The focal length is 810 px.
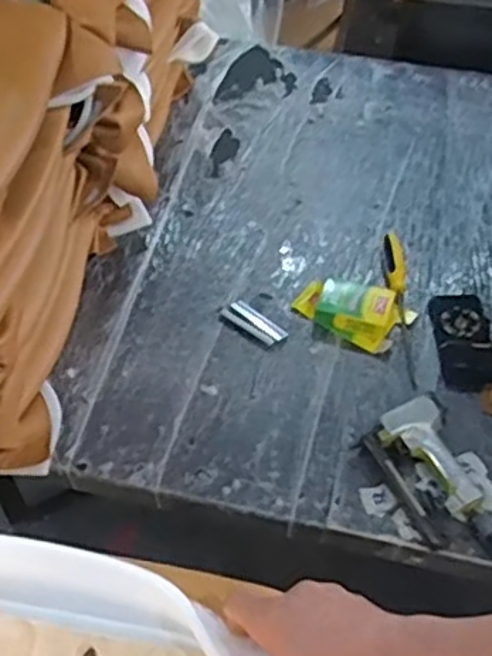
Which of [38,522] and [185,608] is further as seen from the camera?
[38,522]

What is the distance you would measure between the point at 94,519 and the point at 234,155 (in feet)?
2.964

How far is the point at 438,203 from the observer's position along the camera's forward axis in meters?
1.442

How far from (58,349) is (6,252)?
285mm

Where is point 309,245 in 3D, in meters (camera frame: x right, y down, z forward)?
(0.107, -0.137, 1.378)

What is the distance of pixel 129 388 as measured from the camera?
1176mm

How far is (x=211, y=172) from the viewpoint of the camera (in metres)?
1.477

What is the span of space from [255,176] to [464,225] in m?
0.376

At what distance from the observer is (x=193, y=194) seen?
144.8 cm

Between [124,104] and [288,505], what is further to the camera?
[124,104]

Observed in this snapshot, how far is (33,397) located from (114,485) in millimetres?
174

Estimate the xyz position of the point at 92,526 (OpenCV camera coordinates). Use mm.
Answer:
(-359, 466, 1855)

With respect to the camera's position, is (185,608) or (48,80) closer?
(185,608)

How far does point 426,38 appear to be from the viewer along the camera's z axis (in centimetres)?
178.0

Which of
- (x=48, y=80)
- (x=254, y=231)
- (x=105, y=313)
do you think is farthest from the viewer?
(x=254, y=231)

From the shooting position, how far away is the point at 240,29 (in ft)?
7.028

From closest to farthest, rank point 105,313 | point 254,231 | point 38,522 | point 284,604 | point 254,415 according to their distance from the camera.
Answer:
1. point 284,604
2. point 254,415
3. point 105,313
4. point 254,231
5. point 38,522

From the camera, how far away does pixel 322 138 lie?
1.553 meters

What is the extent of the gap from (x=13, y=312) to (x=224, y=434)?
337mm

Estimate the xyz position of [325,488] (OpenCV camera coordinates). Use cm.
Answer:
(10.7, 21.7, 108.4)

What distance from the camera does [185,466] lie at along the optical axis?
1.100m

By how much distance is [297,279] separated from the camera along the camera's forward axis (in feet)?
4.374

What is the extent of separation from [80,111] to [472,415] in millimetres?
695
